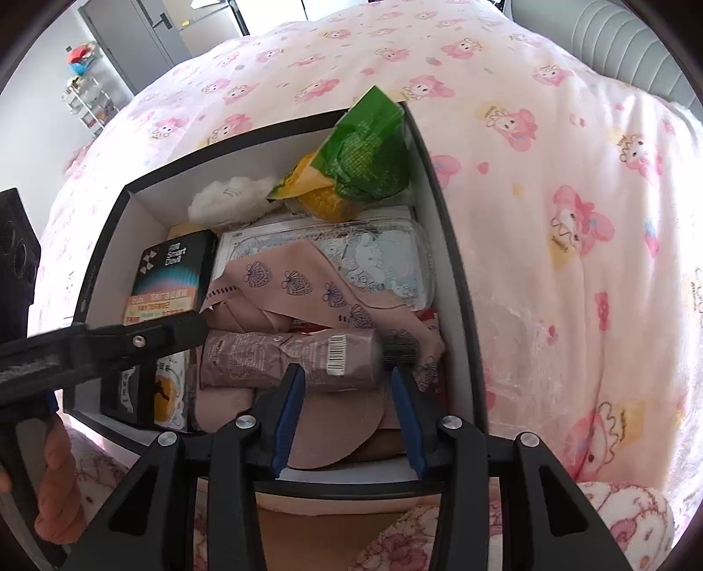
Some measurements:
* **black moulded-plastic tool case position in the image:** not in this picture
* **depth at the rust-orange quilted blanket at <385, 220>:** rust-orange quilted blanket not visible
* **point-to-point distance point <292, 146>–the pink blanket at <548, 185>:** 250 millimeters
